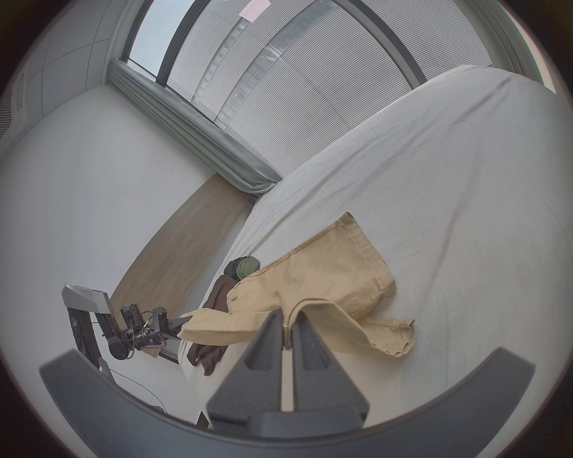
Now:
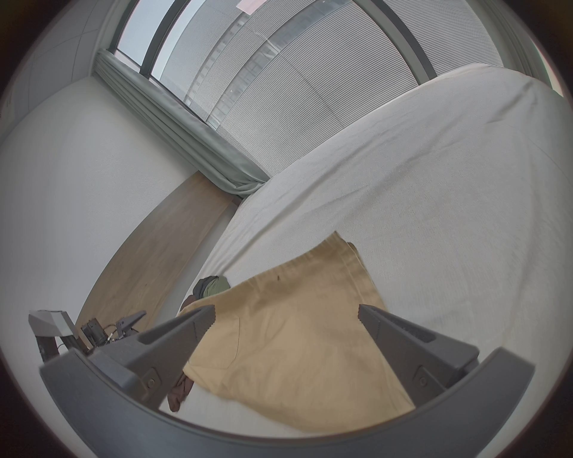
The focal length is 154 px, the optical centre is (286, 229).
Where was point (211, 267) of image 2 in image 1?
[236, 253]
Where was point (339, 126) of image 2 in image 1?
[342, 130]
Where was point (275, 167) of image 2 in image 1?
[286, 169]
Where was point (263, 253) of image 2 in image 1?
[286, 233]
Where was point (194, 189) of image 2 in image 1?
[214, 189]
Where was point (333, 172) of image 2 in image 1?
[337, 170]
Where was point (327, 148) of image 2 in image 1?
[333, 150]
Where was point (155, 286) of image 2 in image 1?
[183, 274]
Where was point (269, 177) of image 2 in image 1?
[281, 177]
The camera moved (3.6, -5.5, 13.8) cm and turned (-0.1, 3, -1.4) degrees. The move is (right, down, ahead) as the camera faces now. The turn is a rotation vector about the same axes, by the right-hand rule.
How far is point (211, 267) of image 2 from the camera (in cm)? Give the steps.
In image 1: (236, 253)
Lens distortion: too large to triangulate
Estimated depth ≈ 72.2 cm
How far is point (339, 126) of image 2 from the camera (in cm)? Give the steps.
In image 1: (342, 130)
Lens distortion: too large to triangulate
Estimated depth ≈ 85.6 cm
